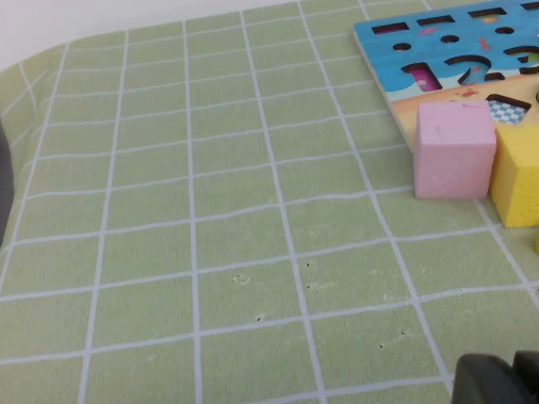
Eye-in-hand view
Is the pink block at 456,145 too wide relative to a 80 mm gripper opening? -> No.
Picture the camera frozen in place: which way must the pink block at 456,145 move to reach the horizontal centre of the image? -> Left.
